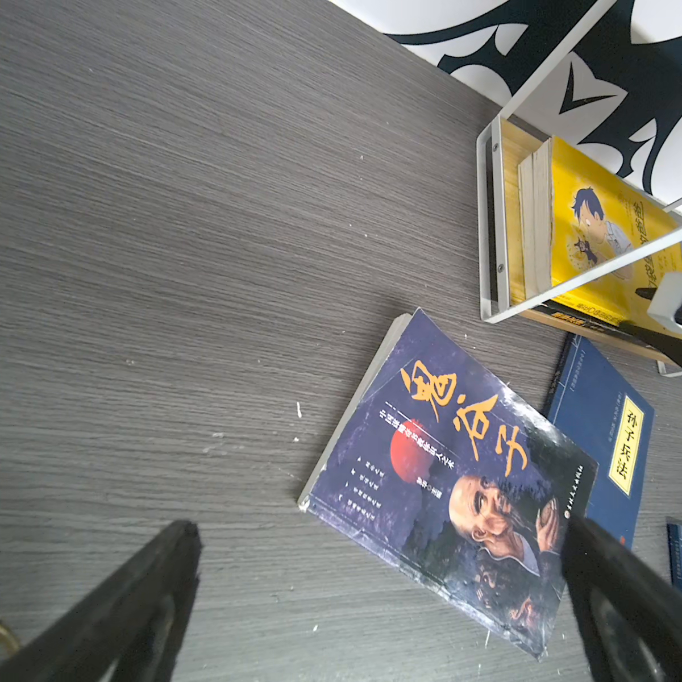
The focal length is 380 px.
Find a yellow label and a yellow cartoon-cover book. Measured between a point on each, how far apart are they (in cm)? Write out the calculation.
Yellow label: pixel (624, 460), depth ≈ 37.9 cm
Yellow cartoon-cover book: pixel (605, 219), depth ≈ 35.1 cm
Gap in the image plane ≈ 22.0 cm
Depth gap = 37.9 - 35.1 = 2.8 cm
Distance = √(gap in the image plane² + depth gap²) = √(22.0² + 2.8²) = 22.2 cm
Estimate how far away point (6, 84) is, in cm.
23.2
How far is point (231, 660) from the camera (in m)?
0.20
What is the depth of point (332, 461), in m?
0.24
